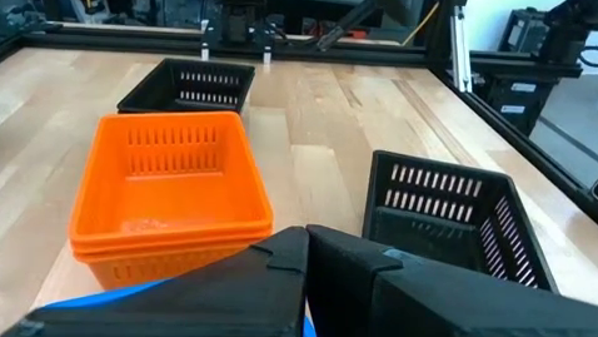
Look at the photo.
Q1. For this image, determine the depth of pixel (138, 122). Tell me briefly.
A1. It's 0.342 meters away.

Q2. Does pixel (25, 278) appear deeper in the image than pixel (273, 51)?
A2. no

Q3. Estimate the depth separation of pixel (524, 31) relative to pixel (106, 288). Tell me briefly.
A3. About 3.228 meters.

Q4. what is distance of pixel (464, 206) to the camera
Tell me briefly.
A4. The camera is 0.371 meters from pixel (464, 206).

